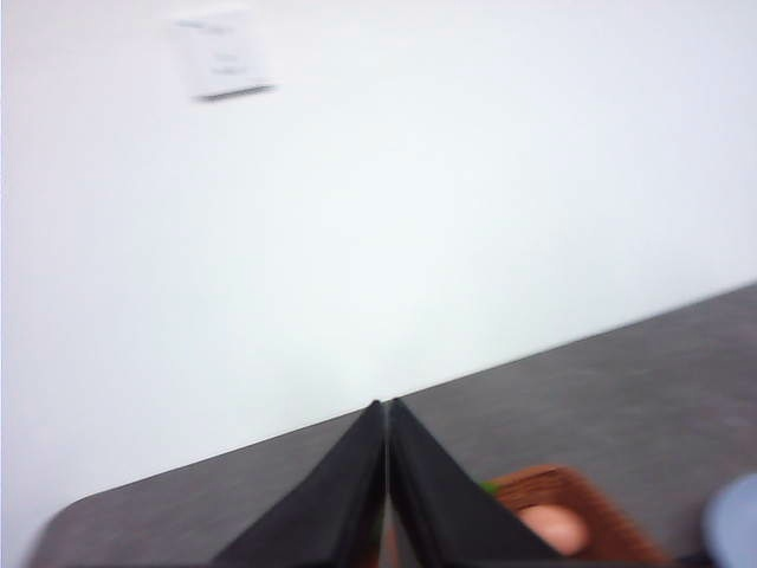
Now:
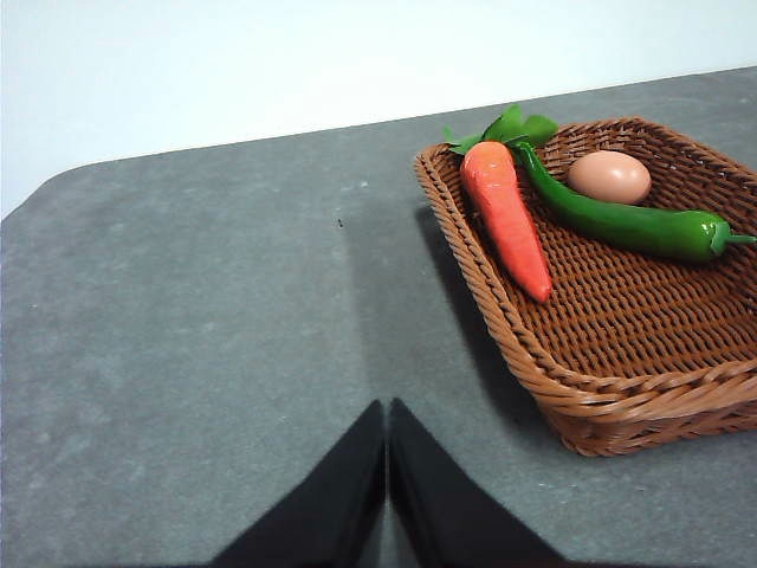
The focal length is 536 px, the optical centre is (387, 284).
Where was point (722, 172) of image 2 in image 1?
[631, 543]
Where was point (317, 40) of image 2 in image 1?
[283, 368]
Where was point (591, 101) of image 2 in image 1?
[518, 378]
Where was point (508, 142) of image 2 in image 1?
hidden
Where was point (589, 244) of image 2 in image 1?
out of view
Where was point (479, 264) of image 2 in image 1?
out of view
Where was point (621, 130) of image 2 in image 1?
[548, 477]
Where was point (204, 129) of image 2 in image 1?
[185, 455]
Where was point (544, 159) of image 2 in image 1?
hidden
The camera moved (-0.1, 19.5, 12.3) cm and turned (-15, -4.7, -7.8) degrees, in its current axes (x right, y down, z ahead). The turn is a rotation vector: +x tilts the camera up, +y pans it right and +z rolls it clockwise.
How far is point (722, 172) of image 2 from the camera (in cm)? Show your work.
In image 1: (631, 543)
Lens distortion: small
Without the rotation = (631, 543) rotated by (15, 4.7, 7.8) degrees = (634, 423)
Parallax in y = 423 - 172 = 251 px
Pixels from centre = 423 - 284 = 139 px
Depth = (focal length * move down - pixels from centre * move ahead) / parallax = (536 * 19.5 - 139 * 12.3) / 251 = (10452 - 1709.7) / 251 = 8742.3 / 251 = 34.8 cm
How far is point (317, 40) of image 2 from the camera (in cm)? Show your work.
In image 1: (283, 368)
Lens distortion: small
Without the rotation = (283, 368) rotated by (15, 4.7, 7.8) degrees = (328, 215)
Parallax in y = 215 - 40 = 175 px
Pixels from centre = 215 - 284 = -69 px
Depth = (focal length * move down - pixels from centre * move ahead) / parallax = (536 * 19.5 - (-69) * 12.3) / 175 = (10452 - (-848.7)) / 175 = 11300.7 / 175 = 64.6 cm
